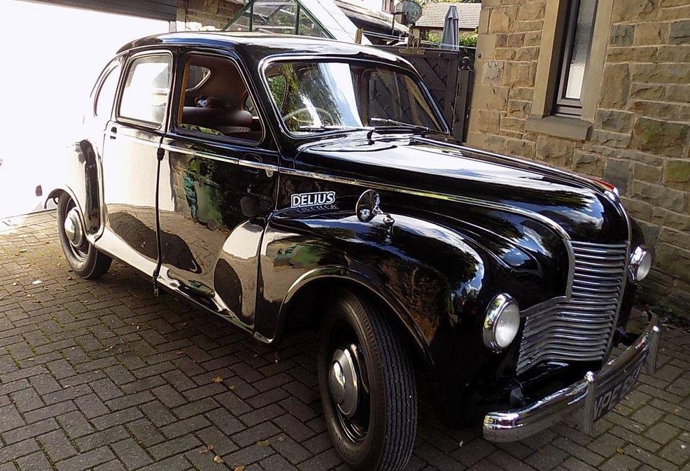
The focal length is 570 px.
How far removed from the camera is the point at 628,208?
539 cm

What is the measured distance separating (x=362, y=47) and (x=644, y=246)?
220cm

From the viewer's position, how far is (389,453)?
2.57m

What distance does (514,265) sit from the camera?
2458mm

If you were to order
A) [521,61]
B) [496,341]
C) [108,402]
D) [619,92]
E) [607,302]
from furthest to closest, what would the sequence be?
[521,61]
[619,92]
[108,402]
[607,302]
[496,341]

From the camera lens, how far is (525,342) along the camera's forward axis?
2.48m

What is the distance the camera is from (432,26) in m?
39.3

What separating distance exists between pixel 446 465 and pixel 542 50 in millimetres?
4798

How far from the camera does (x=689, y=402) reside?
12.2ft

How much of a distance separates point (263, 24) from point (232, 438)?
6804 millimetres

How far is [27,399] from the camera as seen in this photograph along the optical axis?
3268mm

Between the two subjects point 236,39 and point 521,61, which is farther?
point 521,61

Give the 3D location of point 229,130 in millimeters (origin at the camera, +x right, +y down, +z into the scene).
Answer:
(-730, -665, 3543)

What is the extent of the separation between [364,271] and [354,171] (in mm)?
685

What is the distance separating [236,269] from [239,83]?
1.18 metres

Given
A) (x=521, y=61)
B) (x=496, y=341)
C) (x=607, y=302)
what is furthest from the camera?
(x=521, y=61)

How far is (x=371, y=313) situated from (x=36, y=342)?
8.88ft

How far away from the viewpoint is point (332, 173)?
3029mm

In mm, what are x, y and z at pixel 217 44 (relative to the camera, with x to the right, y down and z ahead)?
(-797, -1191, 3471)

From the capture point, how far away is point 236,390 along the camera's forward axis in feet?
11.4

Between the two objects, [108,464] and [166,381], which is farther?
[166,381]

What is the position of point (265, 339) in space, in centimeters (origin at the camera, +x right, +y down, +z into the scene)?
(-44, 58, 313)

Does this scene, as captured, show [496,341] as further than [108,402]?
No
